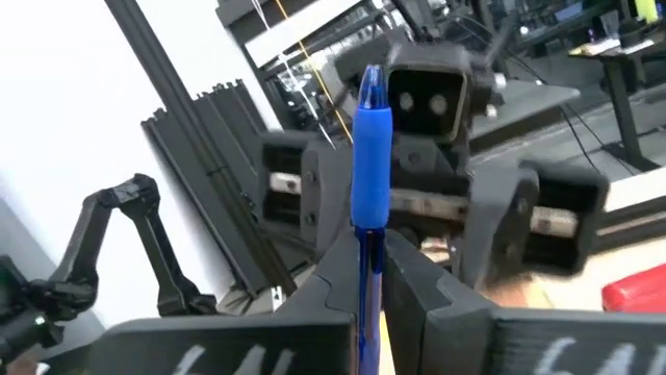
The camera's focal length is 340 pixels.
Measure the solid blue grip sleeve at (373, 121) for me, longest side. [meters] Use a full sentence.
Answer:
In the real world, the longest dimension of the solid blue grip sleeve at (373, 121) is about 0.032 meters.
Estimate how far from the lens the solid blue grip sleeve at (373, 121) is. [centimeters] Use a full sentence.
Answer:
The solid blue grip sleeve at (373, 121) has a depth from the camera of 8.7 centimeters.
